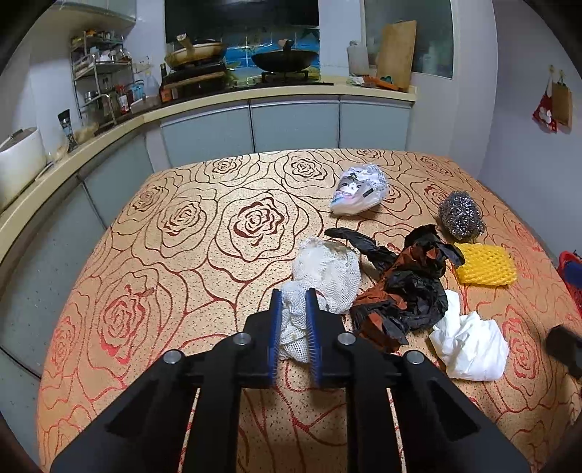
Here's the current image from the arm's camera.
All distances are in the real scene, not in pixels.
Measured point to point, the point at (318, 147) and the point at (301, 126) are 4.8 inches apart.
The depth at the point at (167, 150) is 30.1 inches.
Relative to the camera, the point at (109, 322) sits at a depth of 5.7 inches.
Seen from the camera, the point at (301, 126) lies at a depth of 32.4 inches.
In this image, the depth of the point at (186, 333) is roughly 5.7 inches.
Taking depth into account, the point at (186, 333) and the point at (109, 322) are 3.5 inches apart.
